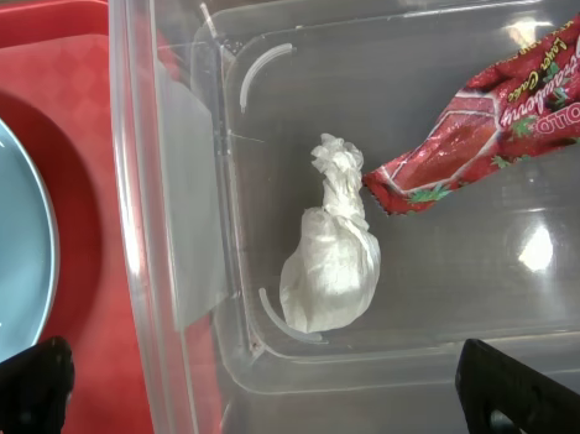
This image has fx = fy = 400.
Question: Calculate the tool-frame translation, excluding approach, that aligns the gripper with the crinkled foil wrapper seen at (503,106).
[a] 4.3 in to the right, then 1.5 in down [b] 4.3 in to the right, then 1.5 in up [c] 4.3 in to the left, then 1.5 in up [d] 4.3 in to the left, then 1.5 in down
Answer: b

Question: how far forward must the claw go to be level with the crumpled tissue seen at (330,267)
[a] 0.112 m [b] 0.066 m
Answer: b

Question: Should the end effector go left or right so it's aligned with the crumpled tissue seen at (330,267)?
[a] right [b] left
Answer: a

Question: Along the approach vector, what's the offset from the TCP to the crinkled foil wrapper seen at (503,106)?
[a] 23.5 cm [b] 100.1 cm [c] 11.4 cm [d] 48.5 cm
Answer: c

